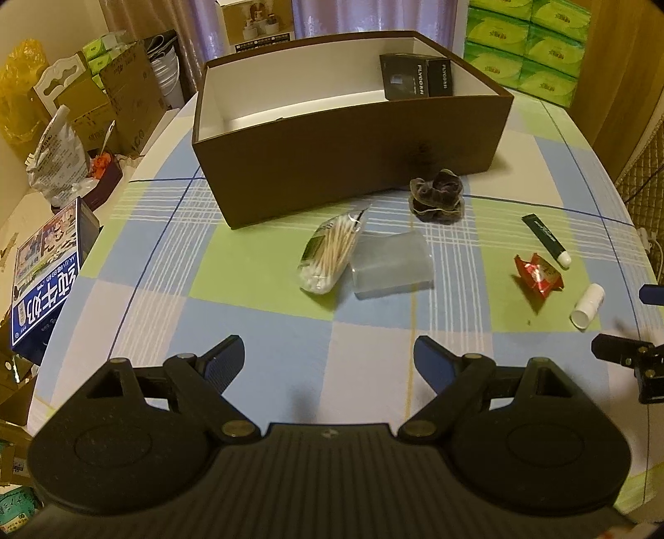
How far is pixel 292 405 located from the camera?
0.744ft

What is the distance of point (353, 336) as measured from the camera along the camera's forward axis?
0.846 feet

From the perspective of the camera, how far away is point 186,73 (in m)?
1.291

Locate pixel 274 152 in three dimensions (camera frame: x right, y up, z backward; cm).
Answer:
(-4.9, 10.1, -26.3)

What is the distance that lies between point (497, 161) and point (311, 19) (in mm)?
1301

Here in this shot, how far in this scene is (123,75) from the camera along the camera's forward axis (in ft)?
2.650

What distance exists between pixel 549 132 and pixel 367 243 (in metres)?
0.448

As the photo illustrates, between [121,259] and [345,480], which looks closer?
[345,480]

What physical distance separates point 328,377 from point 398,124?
237mm

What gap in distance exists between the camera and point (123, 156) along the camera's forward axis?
92.6cm

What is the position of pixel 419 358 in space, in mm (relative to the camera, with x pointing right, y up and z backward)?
(42, -43, -135)

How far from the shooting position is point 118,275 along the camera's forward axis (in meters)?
0.306

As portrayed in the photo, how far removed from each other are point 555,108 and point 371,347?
0.646 meters

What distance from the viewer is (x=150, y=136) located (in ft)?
3.523

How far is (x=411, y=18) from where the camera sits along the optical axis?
1042 mm

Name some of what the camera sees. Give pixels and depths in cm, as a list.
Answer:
- dark scrunchie [436,194]: 29.8 cm
- black carton [417,76]: 35.7 cm
- brown box [344,149]: 28.2 cm
- bench [257,327]: 26.7 cm
- translucent plastic case [392,263]: 26.4 cm

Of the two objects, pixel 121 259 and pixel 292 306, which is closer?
pixel 292 306

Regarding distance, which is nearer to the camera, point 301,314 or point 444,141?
point 301,314
